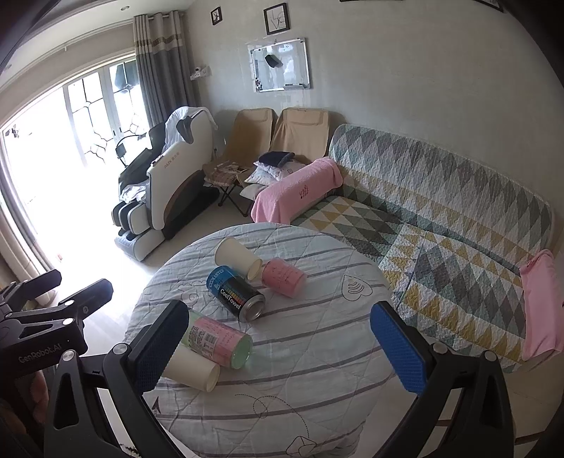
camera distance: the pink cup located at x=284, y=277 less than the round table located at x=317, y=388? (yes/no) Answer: no
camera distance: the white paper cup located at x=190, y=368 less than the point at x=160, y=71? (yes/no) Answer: yes
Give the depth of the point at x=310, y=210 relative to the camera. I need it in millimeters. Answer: 1233 mm
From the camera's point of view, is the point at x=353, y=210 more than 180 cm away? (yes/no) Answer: no
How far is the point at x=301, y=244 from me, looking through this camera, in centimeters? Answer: 53.3 cm
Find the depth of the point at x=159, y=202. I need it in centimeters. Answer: 155.5 cm
